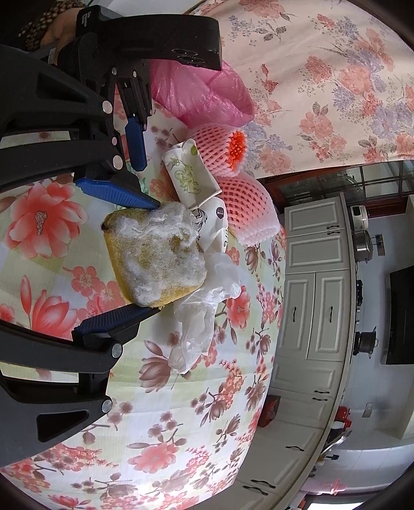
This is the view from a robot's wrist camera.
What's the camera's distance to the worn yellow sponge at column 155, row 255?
11.0 cm
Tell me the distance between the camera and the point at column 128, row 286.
10.2 cm
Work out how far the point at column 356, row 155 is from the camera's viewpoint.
46.2 cm
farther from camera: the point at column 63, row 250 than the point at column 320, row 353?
no
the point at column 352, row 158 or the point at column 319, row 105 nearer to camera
the point at column 319, row 105
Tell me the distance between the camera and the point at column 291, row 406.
112.1 cm
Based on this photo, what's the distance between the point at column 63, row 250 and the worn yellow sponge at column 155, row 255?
10.9 cm
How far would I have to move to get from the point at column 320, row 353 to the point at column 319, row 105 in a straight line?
155.5 cm
